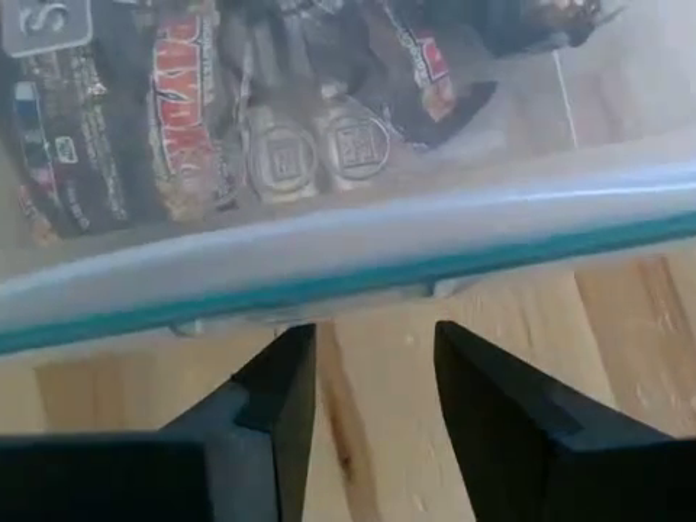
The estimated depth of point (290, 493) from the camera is 0.077 m.
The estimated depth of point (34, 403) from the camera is 0.148 m.
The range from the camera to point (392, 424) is 0.143 m.
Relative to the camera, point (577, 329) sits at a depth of 0.145 m.
